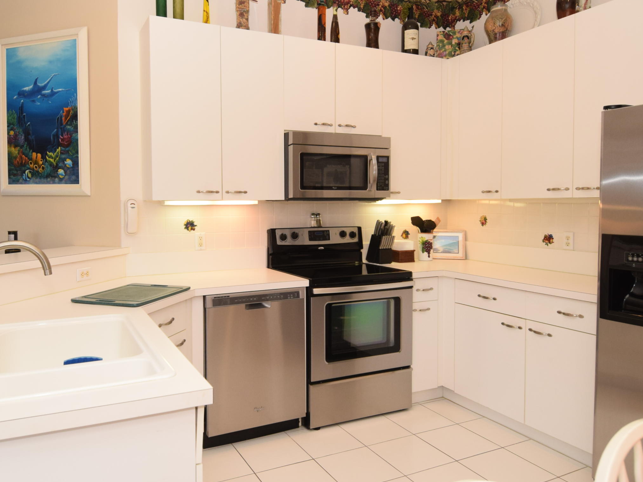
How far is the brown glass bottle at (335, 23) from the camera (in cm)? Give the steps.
Edges: (335, 8), (335, 43)
Real size ~ 24.1 cm
Size in the image = 43 - 8 = 35 px
Focal length ~ 480 px
Depth = focal length * real size / size in the image = 480 * 24.1 / 35 = 330.5 cm
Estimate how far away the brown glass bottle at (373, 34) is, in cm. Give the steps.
Edges: (372, 15), (371, 47)
Real size ~ 23.3 cm
Size in the image = sqrt((372 - 371)**2 + (47 - 15)**2) = 32 px
Depth = focal length * real size / size in the image = 480 * 23.3 / 32 = 349.5 cm
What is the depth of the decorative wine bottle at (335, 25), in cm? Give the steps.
Edges: (335, 8), (334, 43)
Real size ~ 24.1 cm
Size in the image = sqrt((335 - 334)**2 + (43 - 8)**2) = 35 px
Depth = focal length * real size / size in the image = 480 * 24.1 / 35 = 330.5 cm
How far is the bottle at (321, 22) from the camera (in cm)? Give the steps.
Edges: (321, 4), (321, 40)
Real size ~ 24.8 cm
Size in the image = 40 - 4 = 36 px
Depth = focal length * real size / size in the image = 480 * 24.8 / 36 = 330.7 cm
